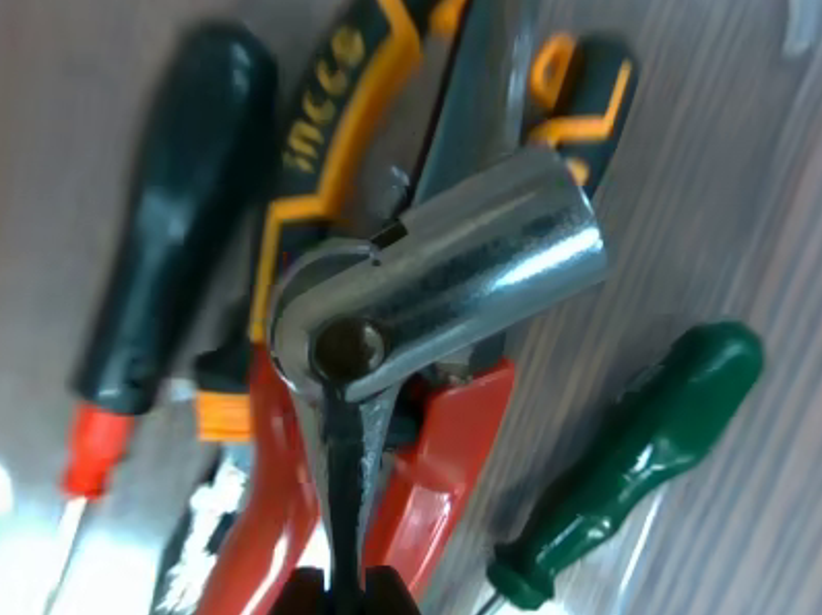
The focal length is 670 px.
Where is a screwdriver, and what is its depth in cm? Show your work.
Pixel: (668, 417)
Edges: (495, 592), (752, 335)
Apparent span = sqrt((752 - 495)^2 + (592 - 335)^2) = 363 px
True span ≈ 7.7 cm
Distance from the camera = focal length * true span / apparent span = 670 * 7.7 / 363 = 14.2 cm
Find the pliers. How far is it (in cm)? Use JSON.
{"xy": [370, 50], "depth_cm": 11.2}
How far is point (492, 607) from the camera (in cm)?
16.1
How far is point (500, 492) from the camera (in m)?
0.155
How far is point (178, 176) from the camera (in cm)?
12.3
